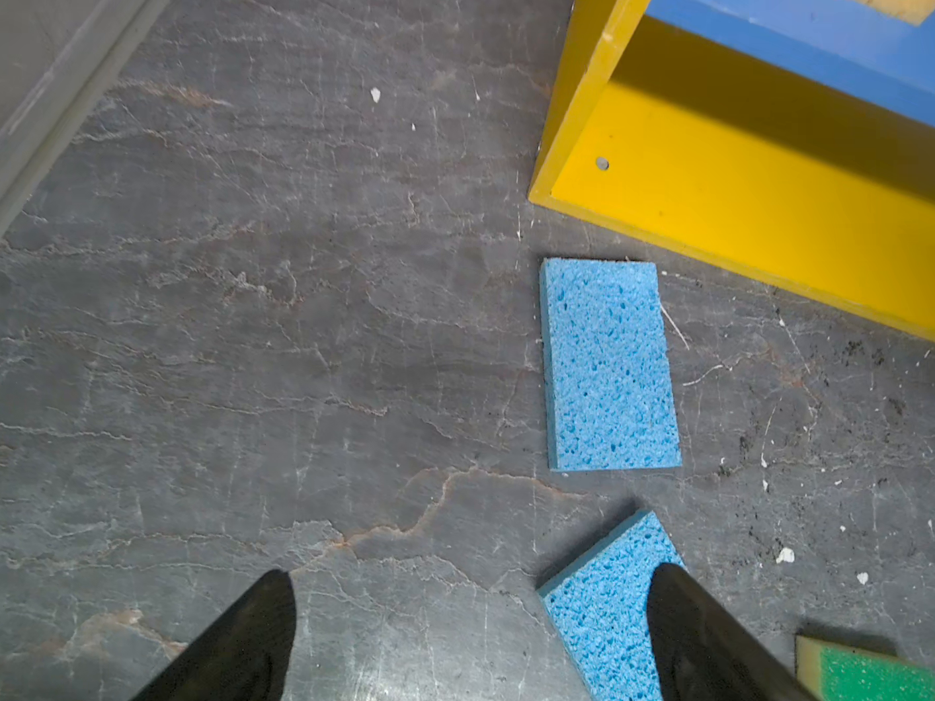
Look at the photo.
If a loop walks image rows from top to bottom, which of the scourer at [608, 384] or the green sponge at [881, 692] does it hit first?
the scourer

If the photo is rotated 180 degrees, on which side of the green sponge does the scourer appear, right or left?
right

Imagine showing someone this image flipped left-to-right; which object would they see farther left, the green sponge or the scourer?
the green sponge

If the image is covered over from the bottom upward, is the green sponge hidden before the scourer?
yes

